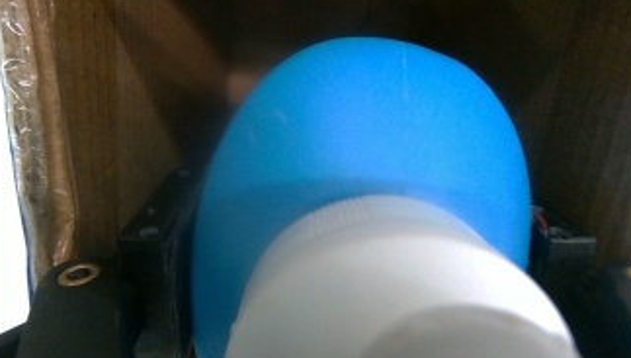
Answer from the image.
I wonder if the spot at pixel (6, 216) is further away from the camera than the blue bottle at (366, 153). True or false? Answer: True.
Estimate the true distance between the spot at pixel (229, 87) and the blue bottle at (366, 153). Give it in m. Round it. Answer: Roughly 0.17 m.
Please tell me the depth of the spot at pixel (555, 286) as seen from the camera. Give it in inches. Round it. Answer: Roughly 3 in.
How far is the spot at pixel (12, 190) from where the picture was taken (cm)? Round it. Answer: Roughly 25 cm.
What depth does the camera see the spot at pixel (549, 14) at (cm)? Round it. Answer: Roughly 8 cm.
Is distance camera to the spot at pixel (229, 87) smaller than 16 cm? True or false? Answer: False.
